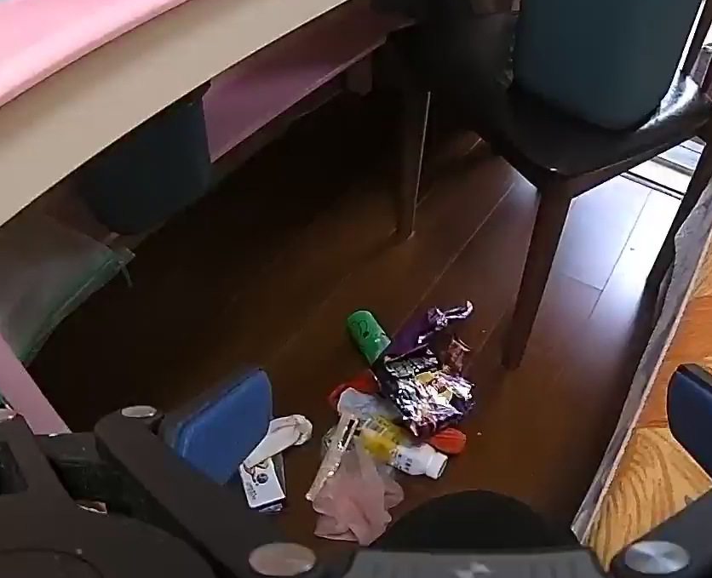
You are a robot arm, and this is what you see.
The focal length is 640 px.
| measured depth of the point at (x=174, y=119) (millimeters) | 852 |
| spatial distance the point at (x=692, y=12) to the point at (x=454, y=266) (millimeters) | 665 |
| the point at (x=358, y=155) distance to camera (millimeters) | 1440 |
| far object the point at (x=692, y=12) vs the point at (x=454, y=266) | point at (x=454, y=266) |
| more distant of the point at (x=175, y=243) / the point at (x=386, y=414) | point at (x=175, y=243) |
